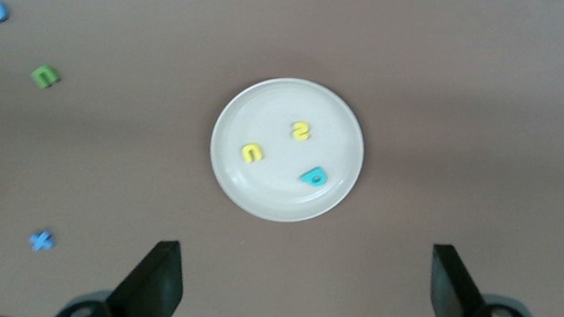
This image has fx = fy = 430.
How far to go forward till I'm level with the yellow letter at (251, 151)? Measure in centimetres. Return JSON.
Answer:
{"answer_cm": 41.0}
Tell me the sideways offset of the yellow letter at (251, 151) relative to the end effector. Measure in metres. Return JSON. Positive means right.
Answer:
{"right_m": -0.103}
